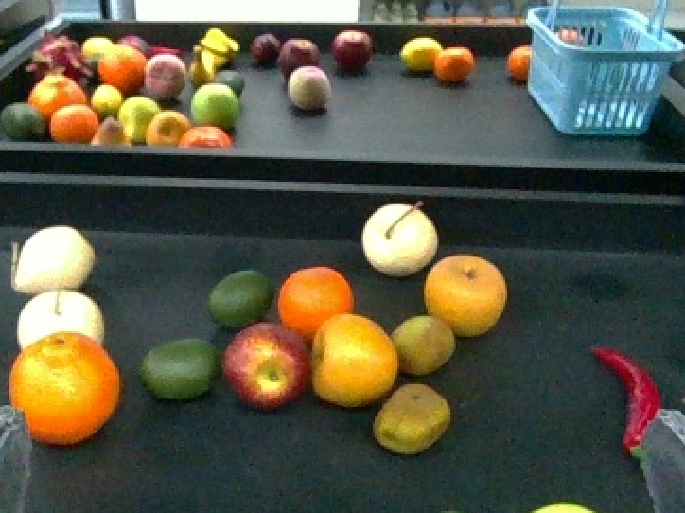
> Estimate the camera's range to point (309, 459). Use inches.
26.4 inches
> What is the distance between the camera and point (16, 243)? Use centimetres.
97.2 centimetres
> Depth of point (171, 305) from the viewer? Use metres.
0.869 metres
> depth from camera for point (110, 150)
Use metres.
1.133 metres
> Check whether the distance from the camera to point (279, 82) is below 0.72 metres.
no
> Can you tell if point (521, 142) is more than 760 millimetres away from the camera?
yes
